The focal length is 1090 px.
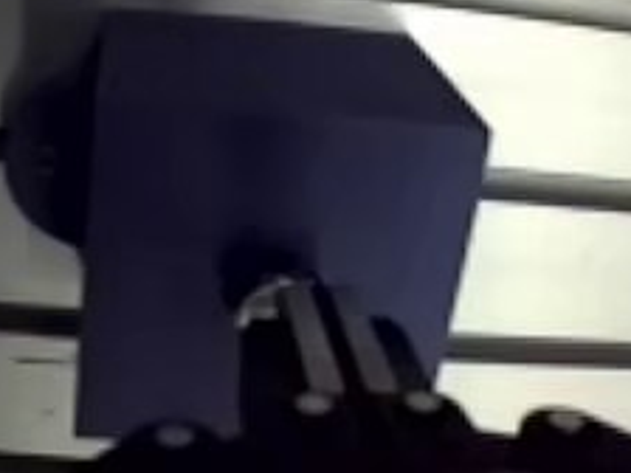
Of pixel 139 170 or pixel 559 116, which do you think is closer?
pixel 139 170

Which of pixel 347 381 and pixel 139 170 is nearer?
pixel 347 381

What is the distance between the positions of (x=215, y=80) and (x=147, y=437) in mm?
95

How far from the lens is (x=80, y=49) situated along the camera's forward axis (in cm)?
25.3

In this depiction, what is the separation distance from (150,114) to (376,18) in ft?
0.294

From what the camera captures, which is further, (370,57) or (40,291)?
(40,291)

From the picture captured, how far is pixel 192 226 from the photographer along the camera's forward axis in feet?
0.657

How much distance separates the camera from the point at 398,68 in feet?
0.755

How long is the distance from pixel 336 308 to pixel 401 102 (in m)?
0.056

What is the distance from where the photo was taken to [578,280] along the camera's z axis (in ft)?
0.989

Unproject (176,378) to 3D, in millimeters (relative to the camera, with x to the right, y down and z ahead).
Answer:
(-28, 28, 213)

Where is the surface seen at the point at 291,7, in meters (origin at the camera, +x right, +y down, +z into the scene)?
(-0.005, -0.055, 0.257)

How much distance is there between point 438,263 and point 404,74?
43 mm

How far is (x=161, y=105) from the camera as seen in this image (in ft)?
0.628

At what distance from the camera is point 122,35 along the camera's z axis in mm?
229

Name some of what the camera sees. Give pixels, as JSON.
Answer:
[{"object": "bolt", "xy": [269, 288]}]

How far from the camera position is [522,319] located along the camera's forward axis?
0.304 meters

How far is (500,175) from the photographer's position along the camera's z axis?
0.951 ft
